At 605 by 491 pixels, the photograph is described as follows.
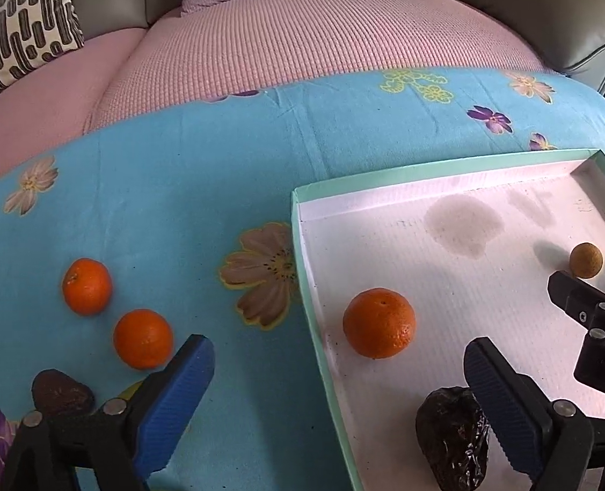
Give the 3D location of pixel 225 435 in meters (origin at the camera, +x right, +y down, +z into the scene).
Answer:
(-0.042, 0.099, 0.149)

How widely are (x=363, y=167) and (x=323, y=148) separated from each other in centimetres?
3.7

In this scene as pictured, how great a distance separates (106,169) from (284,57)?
244mm

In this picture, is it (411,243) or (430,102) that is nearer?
(411,243)

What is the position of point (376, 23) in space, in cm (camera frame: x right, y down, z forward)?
(9.9, -32.3, 39.1)

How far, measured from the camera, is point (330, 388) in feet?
0.45

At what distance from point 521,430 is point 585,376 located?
5.5 centimetres

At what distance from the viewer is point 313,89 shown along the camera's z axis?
0.30 metres

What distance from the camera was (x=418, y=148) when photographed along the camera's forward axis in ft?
0.81

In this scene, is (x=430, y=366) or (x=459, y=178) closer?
(x=430, y=366)

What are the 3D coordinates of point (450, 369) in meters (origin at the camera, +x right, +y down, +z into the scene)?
(0.078, 0.068, 0.155)

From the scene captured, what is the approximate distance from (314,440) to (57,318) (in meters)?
0.20

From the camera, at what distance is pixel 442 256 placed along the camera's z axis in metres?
0.19

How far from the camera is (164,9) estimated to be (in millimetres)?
631

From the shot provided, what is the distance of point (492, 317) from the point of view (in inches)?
6.61

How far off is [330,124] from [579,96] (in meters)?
0.38

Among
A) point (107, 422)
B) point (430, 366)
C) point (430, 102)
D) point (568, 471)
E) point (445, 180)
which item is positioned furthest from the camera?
point (430, 102)

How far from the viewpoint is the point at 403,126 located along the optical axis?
26.3cm

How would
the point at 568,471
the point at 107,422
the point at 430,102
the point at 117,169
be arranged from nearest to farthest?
the point at 568,471 → the point at 107,422 → the point at 117,169 → the point at 430,102

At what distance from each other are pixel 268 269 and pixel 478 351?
139 millimetres

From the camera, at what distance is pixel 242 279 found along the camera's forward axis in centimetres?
20.0

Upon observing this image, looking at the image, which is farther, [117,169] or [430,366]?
[117,169]

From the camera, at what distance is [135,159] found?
0.876ft
